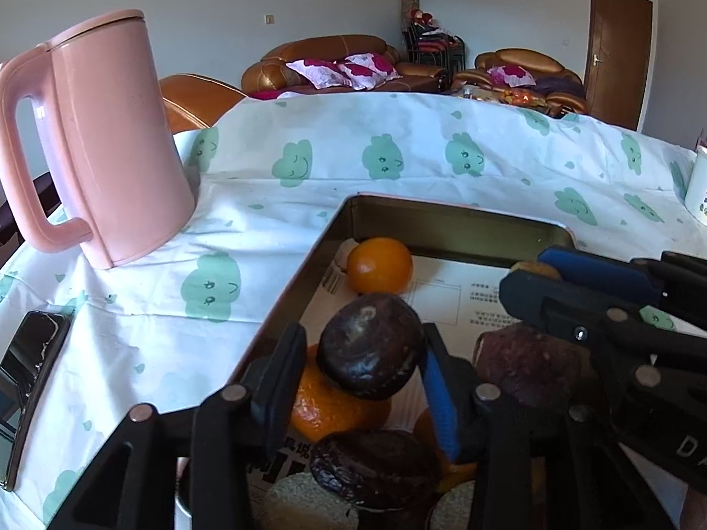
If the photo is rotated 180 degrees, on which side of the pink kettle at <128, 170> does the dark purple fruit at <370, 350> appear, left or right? Left
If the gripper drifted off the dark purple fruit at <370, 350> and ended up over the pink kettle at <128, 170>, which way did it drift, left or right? Left
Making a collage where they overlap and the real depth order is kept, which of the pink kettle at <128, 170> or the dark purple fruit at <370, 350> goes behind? The pink kettle
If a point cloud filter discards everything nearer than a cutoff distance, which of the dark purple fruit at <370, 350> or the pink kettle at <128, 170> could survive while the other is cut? The pink kettle
